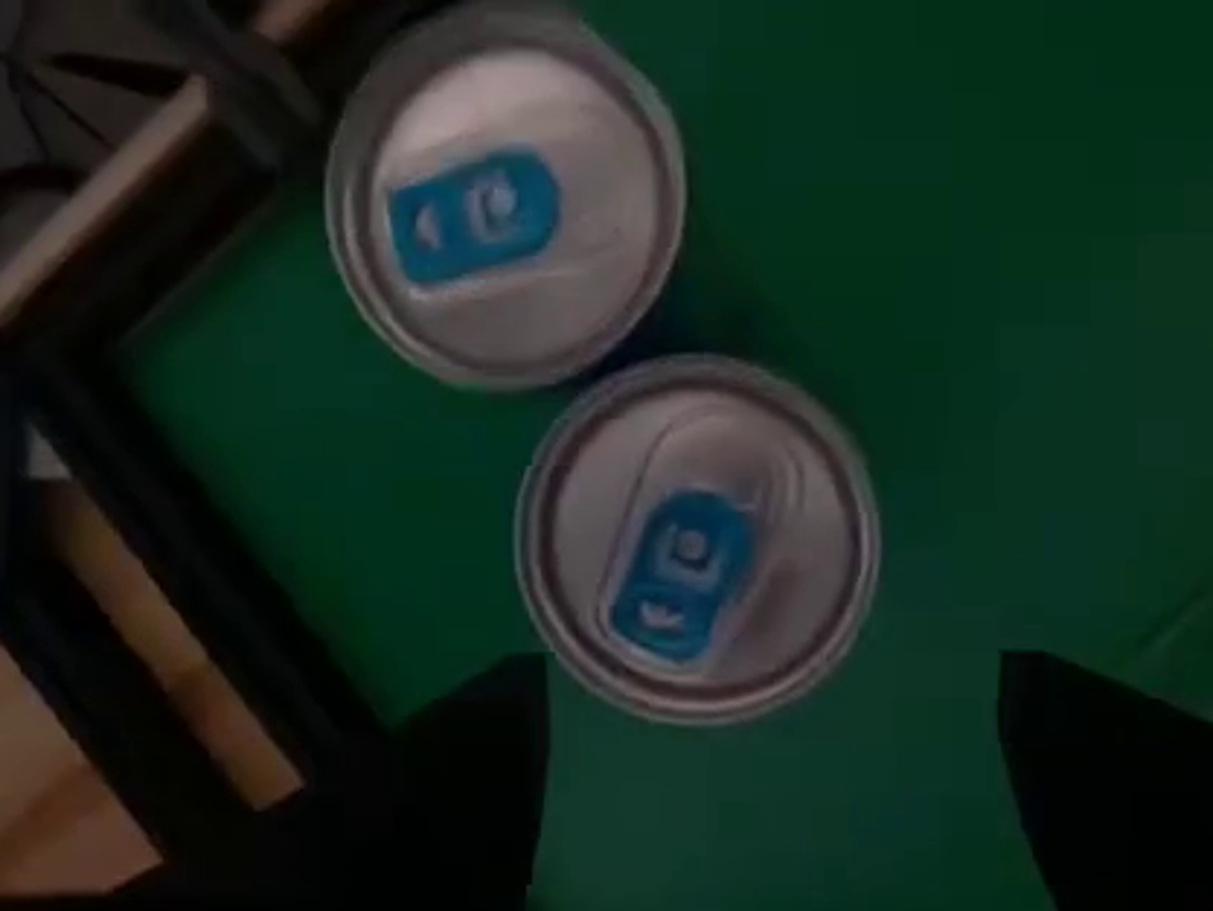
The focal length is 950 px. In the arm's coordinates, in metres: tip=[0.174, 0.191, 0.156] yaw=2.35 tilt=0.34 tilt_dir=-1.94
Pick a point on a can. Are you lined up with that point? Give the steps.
Can: at (693, 504)
Where the gripper would land: (775, 660)
Error right in the picture ≈ -0.011 m
Error up in the picture ≈ 0.022 m
Picture right, in the arm's axes = (cos(yaw), sin(yaw)) = (cos(2.35), sin(2.35)) = (-0.703, 0.711)
Picture up, in the arm's axes = (-sin(yaw), cos(yaw)) = (-0.711, -0.703)
Move = error right × picture right + error up × picture up = -0.011 × (-0.703, 0.711) + 0.022 × (-0.711, -0.703) = (-0.008, -0.023) m
Goal = tip + move = (0.174, 0.191) + (-0.008, -0.023) = (0.166, 0.168) m
Length of the move = √((-0.008)² + (-0.023)²) = 0.024 m
Lined up (within 0.02 m)? 0.024 ≥ 0.02, so no
